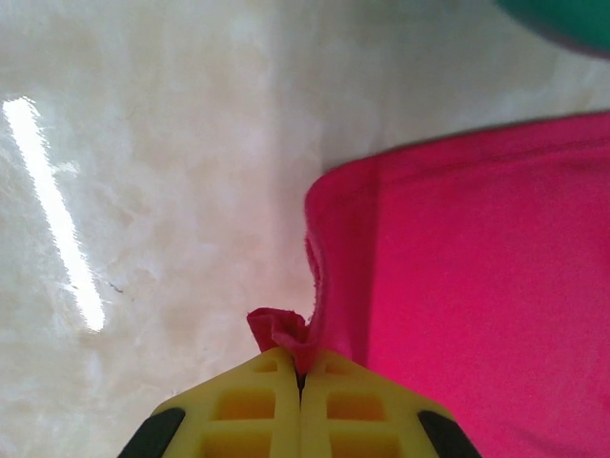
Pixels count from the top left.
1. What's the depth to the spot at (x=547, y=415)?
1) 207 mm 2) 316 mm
1) 207 mm
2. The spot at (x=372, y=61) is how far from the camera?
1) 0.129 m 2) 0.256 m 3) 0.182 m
1) 0.129 m
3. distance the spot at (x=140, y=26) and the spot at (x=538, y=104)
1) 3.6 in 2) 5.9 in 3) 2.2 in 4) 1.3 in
2) 5.9 in
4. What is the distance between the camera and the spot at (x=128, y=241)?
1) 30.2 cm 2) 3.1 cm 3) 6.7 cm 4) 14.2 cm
4) 14.2 cm
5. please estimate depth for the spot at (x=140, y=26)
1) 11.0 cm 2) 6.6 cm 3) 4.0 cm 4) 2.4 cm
1) 11.0 cm
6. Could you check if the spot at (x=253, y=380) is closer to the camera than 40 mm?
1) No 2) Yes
1) No
